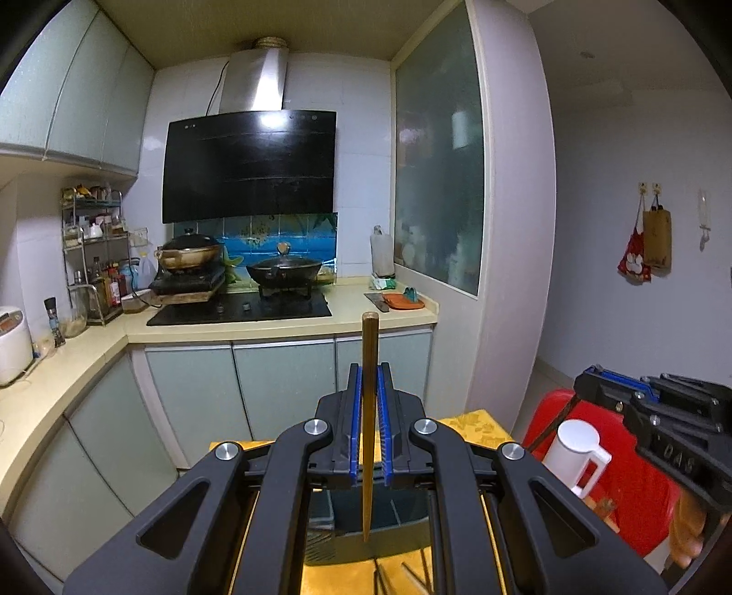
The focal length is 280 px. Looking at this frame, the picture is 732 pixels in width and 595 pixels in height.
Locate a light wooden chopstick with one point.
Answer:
[368, 412]

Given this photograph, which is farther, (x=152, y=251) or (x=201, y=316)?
(x=152, y=251)

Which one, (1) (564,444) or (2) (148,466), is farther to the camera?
(2) (148,466)

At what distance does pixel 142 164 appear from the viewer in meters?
1.016

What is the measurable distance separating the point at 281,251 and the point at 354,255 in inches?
18.76

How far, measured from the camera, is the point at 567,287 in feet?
5.870

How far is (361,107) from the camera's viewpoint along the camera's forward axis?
127.5 centimetres

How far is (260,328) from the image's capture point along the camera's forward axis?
90.2cm

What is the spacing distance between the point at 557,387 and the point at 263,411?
213.0cm

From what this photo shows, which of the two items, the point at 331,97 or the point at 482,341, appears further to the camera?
the point at 331,97

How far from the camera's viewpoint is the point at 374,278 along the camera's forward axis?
147.2 centimetres

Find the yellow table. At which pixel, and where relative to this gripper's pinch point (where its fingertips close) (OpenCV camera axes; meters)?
(476, 425), offset (0.265, 0.256, 0.464)

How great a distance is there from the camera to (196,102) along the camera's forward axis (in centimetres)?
101.0

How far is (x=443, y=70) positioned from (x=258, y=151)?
0.877m

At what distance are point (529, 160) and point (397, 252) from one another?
0.857 meters

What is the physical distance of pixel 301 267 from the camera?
1.052 metres

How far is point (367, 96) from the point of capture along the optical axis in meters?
1.263

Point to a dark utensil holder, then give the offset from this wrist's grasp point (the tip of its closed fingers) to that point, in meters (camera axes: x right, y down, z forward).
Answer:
(396, 512), offset (0.040, 0.229, 0.154)

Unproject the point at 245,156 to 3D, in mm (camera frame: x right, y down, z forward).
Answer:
(-550, -678, 1083)

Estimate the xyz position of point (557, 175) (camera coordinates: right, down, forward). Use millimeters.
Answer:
(1525, -1022, 1687)
